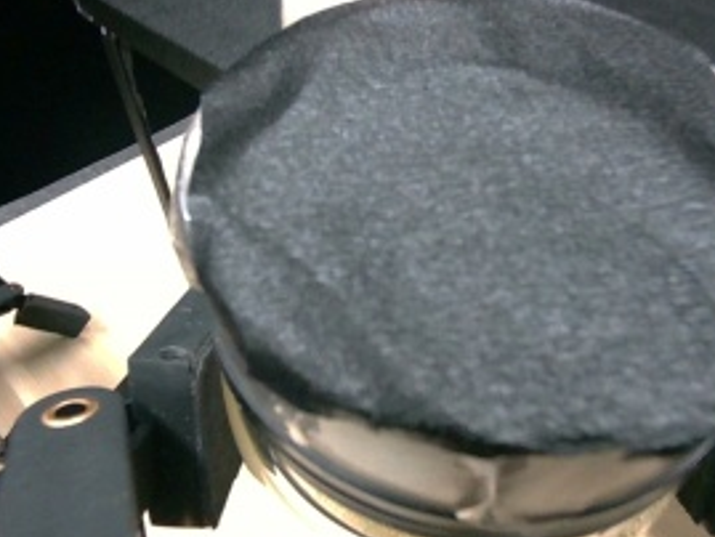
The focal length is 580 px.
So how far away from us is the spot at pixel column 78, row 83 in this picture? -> I'd estimate 47.7 inches.
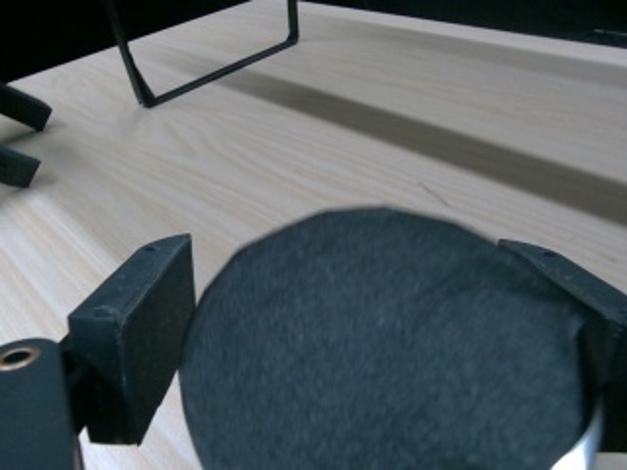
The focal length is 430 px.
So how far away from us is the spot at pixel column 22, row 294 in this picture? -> I'd estimate 8.4 inches.
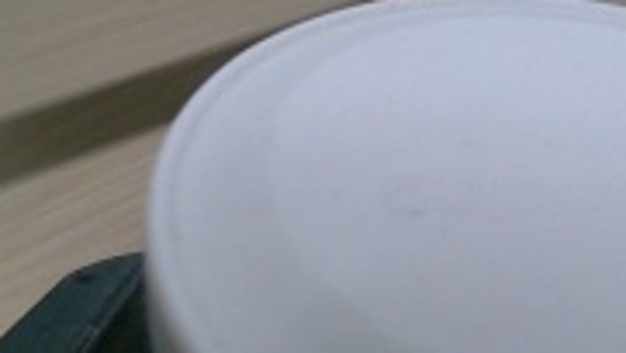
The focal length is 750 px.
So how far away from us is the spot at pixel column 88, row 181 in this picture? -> I'd estimate 10.8 inches.
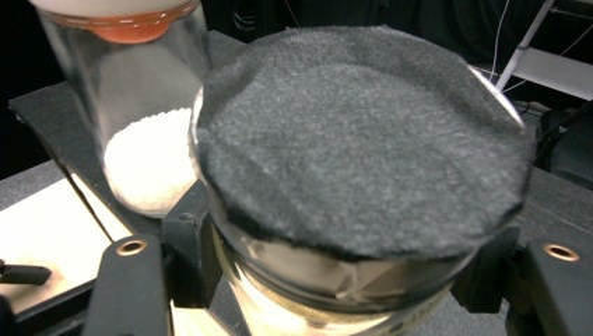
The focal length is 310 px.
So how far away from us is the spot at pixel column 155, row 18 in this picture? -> I'd estimate 3.9 inches.
